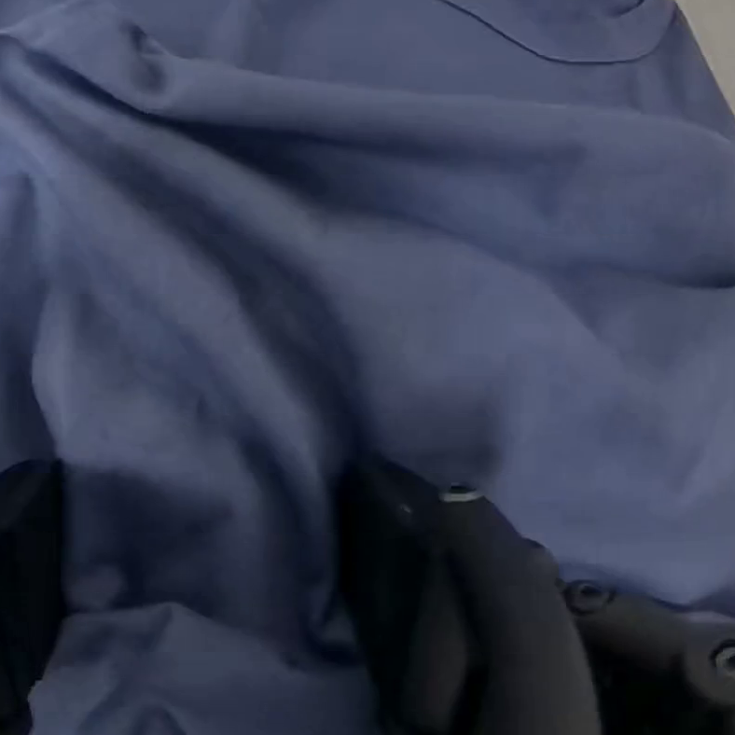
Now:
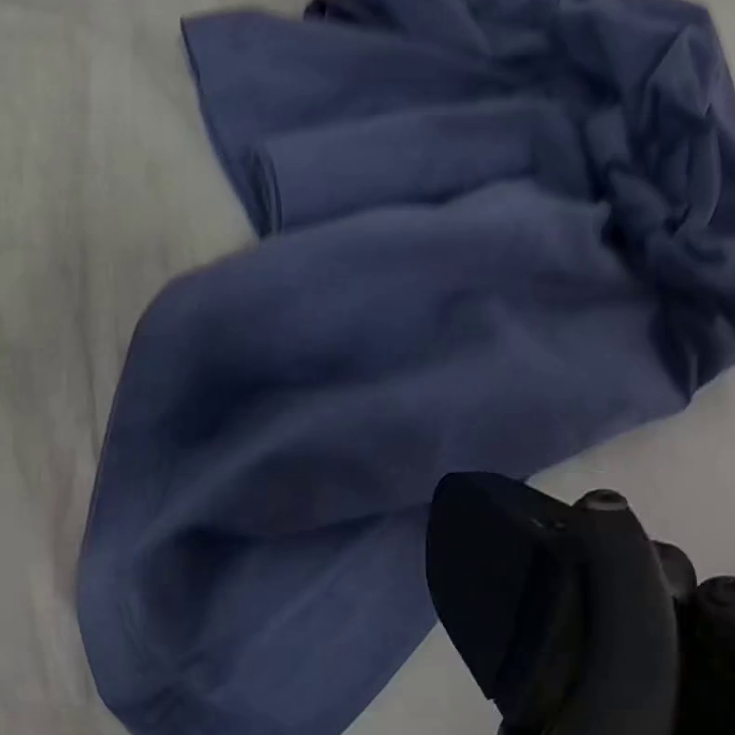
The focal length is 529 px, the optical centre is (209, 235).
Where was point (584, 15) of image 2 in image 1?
moved
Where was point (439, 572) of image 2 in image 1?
on the gripper
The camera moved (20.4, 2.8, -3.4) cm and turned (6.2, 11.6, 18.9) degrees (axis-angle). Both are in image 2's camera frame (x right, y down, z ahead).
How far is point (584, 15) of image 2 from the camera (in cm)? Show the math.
Same point in image 1: it moved, so can't triangulate
Estimated depth ≈ 20.3 cm
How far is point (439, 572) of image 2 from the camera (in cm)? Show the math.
Same point in image 1: it moves with the camera, so can't triangulate
Estimated depth ≈ 8.4 cm
